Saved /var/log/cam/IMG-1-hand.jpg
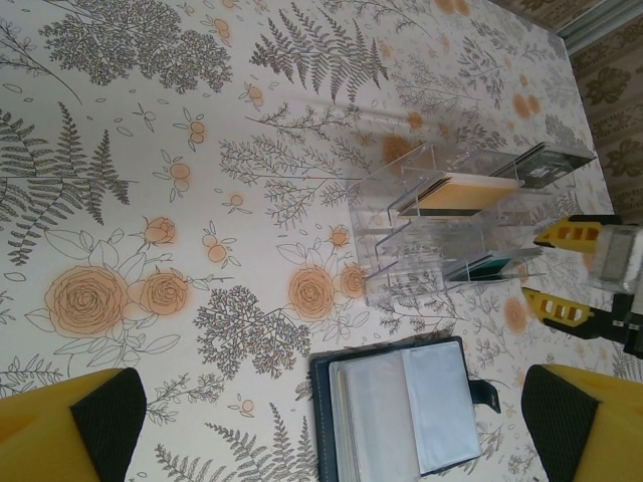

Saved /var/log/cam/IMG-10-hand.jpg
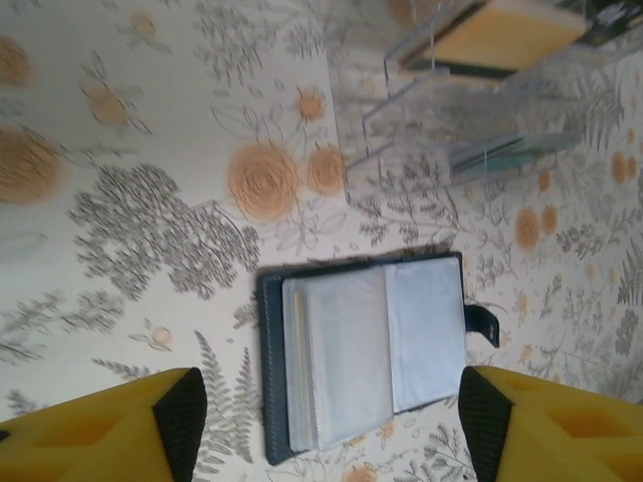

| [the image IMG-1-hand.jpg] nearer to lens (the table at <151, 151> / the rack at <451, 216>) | The table |
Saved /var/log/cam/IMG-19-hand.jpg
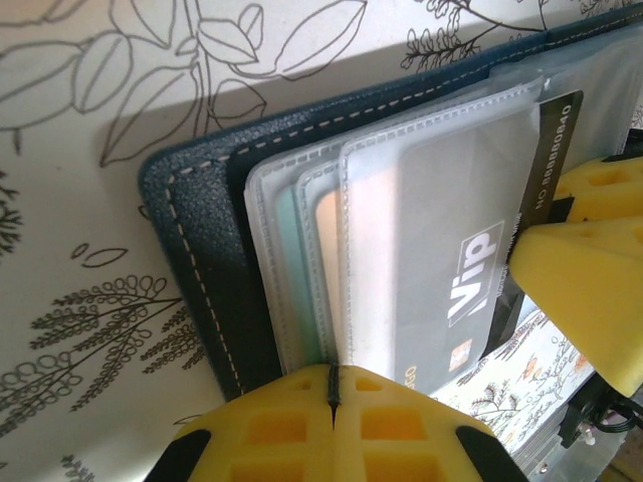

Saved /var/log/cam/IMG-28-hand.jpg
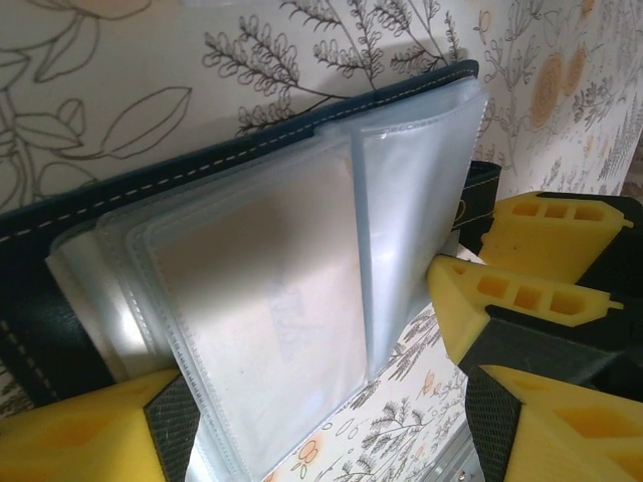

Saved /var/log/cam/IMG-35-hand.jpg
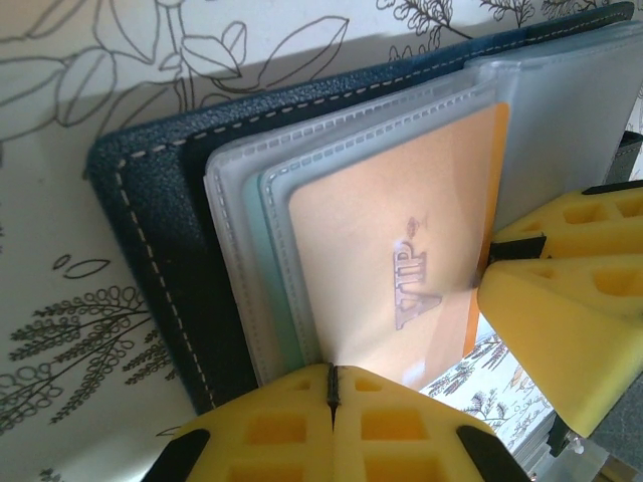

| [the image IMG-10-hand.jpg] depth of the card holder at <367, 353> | 234 mm |
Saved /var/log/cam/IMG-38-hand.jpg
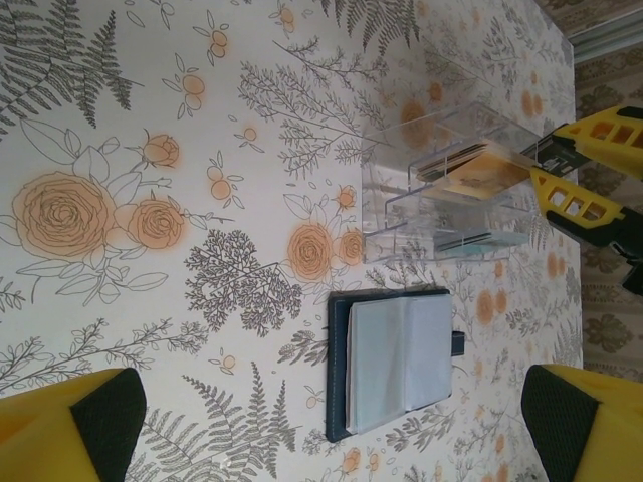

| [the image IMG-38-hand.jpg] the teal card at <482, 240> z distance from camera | 344 mm |
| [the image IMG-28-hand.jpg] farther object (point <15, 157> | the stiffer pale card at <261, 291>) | The stiffer pale card at <261, 291> |
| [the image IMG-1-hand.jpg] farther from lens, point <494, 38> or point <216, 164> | Point <494, 38> |
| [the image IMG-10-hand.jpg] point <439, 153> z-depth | 285 mm |
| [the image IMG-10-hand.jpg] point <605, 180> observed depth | 445 mm |
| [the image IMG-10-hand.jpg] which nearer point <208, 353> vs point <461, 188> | Point <208, 353> |
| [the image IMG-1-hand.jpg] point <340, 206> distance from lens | 332 mm |
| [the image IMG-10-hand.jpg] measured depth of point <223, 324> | 196 mm |
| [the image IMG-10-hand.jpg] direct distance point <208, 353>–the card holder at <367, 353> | 94 mm |
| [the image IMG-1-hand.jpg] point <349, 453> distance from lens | 274 mm |
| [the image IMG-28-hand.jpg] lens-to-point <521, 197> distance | 181 mm |
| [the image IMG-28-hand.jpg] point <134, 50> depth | 69 mm |
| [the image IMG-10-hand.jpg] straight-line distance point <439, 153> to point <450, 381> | 163 mm |
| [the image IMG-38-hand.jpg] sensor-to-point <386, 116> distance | 337 mm |
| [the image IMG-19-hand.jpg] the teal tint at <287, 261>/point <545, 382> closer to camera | The teal tint at <287, 261> |
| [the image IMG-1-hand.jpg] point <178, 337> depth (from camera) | 240 mm |
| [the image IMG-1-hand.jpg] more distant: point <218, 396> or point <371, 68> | Point <371, 68> |
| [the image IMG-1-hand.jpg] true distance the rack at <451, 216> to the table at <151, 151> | 235 mm |
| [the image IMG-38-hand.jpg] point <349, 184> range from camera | 303 mm |
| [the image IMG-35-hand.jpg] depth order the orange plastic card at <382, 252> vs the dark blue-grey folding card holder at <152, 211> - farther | The orange plastic card |
